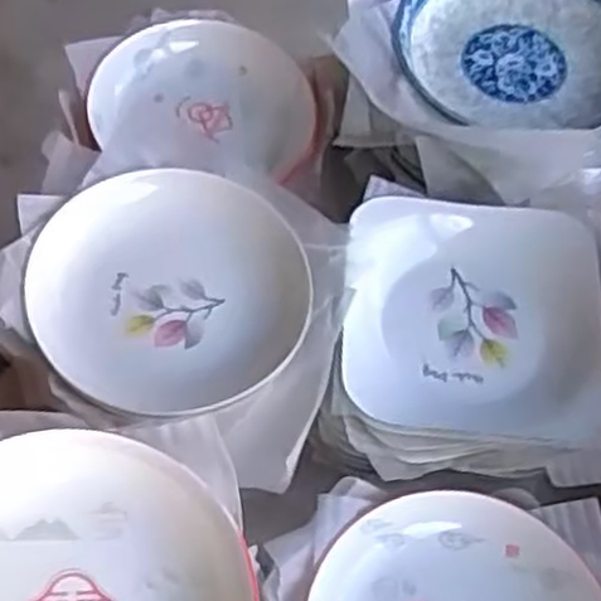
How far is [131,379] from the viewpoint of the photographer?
613 mm

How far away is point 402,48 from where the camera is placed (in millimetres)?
786

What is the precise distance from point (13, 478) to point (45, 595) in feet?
0.23

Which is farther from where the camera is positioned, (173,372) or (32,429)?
(173,372)

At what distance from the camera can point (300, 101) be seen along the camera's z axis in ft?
2.73

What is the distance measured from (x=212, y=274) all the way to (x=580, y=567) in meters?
0.32

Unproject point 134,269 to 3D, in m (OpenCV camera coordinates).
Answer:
(-0.123, -0.023, 0.660)

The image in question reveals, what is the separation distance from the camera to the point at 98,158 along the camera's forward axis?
2.251 feet

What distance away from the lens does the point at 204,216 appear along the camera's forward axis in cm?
67.6

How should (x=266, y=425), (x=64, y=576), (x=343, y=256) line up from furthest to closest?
(x=343, y=256) → (x=266, y=425) → (x=64, y=576)

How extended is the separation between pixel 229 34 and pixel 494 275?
34.0 cm

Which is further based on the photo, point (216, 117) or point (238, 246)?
point (216, 117)

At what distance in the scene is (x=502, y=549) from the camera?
631mm

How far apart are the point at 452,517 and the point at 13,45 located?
1358 millimetres

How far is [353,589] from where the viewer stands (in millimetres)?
602

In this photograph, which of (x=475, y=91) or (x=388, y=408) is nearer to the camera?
(x=388, y=408)

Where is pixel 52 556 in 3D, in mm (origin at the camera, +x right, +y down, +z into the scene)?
(-142, 146, 492)

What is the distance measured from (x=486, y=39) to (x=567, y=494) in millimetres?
402

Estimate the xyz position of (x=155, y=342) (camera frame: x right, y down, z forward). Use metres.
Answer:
(-0.104, 0.030, 0.639)

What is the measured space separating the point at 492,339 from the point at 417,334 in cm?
5.3

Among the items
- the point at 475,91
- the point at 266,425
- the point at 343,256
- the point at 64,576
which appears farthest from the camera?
the point at 475,91

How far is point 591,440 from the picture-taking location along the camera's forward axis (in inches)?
24.43

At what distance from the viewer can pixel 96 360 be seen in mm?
619
